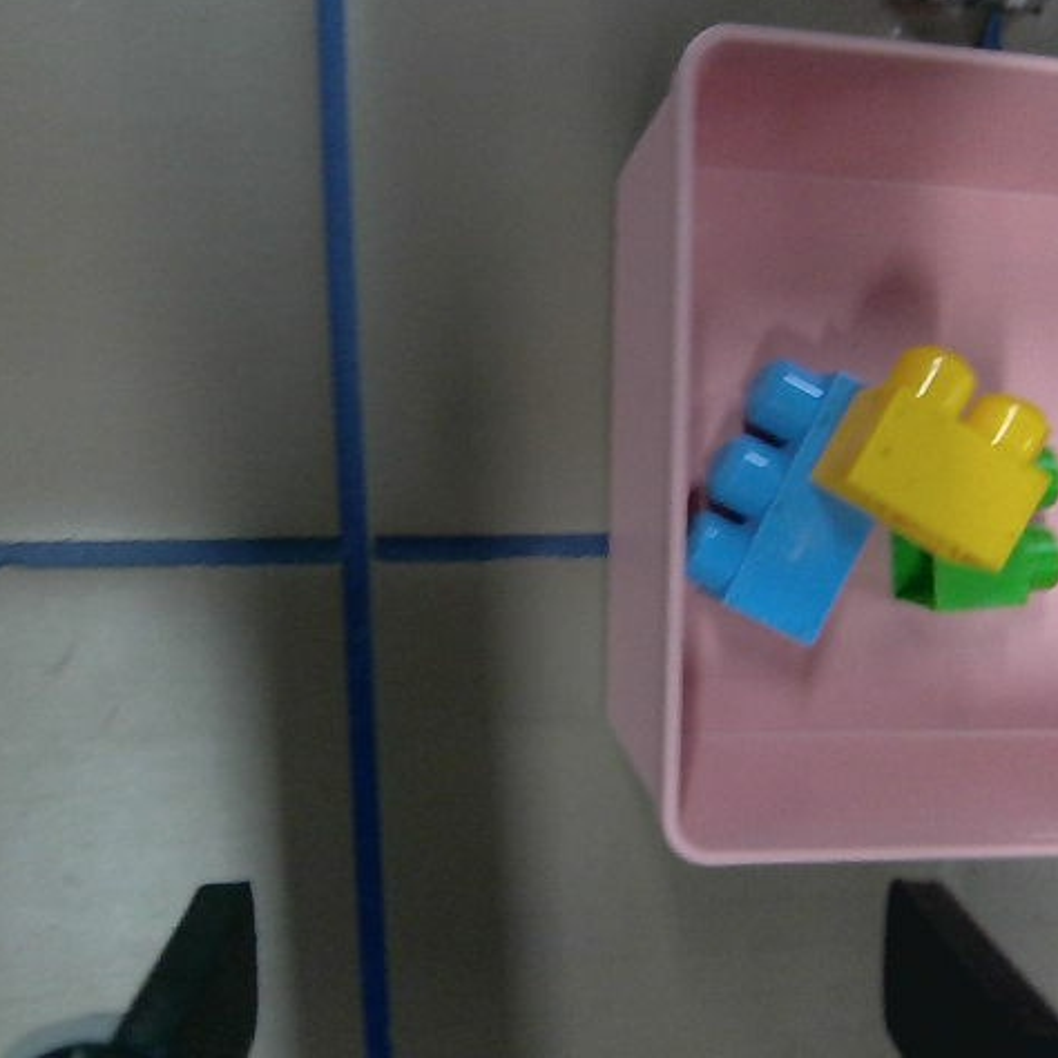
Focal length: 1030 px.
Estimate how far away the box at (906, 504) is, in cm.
30.0
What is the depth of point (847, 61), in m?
0.300
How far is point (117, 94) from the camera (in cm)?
36.2
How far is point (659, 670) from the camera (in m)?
0.314
